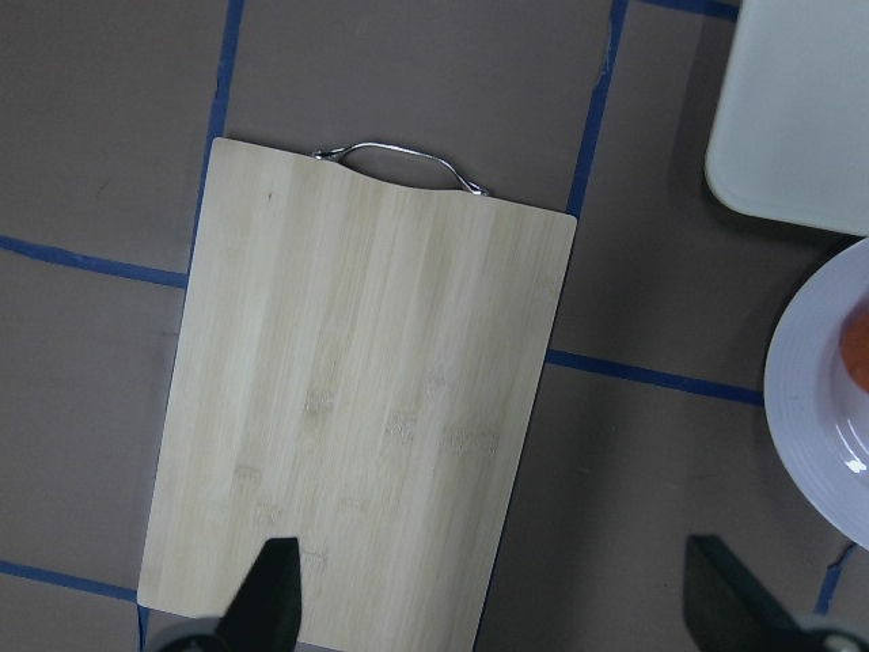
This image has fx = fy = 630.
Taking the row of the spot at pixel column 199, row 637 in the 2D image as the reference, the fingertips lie above it.
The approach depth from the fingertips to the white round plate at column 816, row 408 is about 9.9 inches.
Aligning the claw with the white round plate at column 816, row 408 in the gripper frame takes 9.3 inches to the right and 0.9 inches down.
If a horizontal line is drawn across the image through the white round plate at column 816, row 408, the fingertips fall below it.
